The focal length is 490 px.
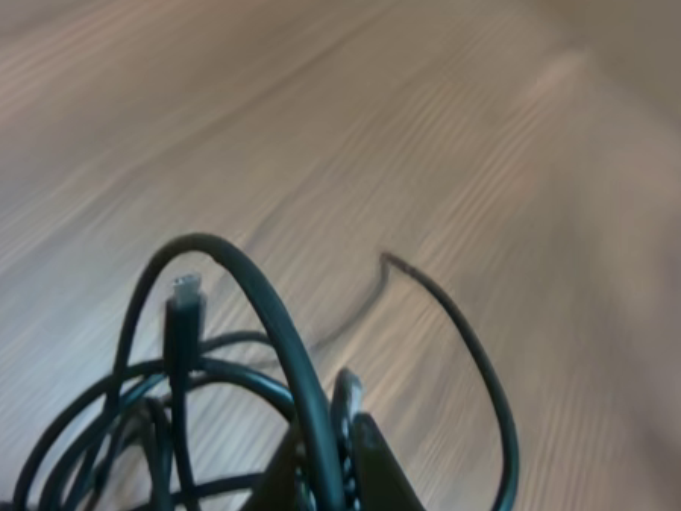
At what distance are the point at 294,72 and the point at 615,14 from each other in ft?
1.662

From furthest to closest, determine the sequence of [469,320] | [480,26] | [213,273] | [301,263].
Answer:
1. [480,26]
2. [469,320]
3. [301,263]
4. [213,273]

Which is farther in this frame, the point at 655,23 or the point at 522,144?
the point at 655,23

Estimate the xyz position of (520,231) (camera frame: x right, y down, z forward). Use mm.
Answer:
(190, -25, 518)

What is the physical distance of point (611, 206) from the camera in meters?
0.597

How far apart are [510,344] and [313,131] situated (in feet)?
0.887

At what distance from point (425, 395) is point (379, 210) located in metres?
0.170

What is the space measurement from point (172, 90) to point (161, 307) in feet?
0.644

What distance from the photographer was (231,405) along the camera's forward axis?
33.4 centimetres

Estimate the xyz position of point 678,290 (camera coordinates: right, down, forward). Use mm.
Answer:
(400, 41, 574)

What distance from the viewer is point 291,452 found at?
0.074m

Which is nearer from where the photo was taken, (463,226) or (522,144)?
(463,226)

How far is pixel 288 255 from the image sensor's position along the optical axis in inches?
15.82

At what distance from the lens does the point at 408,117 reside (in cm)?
53.0

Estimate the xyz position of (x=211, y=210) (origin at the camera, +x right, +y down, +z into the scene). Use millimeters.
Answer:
(-103, -36, 394)

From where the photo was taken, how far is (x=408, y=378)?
39.3cm

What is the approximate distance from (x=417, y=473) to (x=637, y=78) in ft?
2.255

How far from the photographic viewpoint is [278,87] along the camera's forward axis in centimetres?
48.0

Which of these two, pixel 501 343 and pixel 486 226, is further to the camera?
pixel 486 226

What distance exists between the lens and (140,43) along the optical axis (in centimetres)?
44.1

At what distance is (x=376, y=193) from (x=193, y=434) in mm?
263

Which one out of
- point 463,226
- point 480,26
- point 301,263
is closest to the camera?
point 301,263

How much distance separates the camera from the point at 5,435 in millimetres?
281
